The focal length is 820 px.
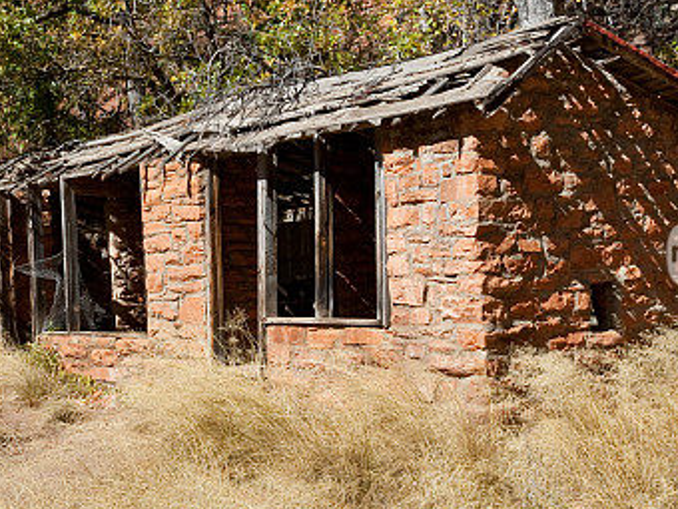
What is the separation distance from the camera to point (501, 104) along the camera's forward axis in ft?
19.0

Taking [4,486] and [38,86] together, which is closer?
[4,486]

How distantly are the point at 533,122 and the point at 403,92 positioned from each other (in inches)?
38.7

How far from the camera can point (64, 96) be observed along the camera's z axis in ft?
41.9

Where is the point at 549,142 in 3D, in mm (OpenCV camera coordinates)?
(1553, -829, 6147)

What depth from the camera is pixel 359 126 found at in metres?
6.37

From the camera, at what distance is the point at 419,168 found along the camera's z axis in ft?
19.8

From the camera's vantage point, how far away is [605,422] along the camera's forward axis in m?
4.77

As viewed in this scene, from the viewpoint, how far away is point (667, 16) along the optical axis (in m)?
16.5

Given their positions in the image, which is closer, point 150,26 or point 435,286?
point 435,286

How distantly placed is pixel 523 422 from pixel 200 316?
10.8 ft

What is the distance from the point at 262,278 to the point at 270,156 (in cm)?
108

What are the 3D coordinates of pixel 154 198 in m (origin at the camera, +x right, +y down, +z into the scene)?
(-1.88, -0.57, 8.27)

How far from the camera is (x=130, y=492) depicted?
4.50 metres

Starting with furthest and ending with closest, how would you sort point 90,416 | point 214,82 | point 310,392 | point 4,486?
point 214,82, point 90,416, point 310,392, point 4,486

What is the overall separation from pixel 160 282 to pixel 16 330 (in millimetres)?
3432

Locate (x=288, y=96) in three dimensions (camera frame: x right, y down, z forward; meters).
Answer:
(-0.49, -1.49, 7.76)

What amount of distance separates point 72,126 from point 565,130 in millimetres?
9079

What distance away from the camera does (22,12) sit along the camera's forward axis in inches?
436

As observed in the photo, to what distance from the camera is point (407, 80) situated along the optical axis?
648 cm

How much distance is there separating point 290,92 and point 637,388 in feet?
13.5

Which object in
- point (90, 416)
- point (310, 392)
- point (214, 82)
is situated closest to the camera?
point (310, 392)
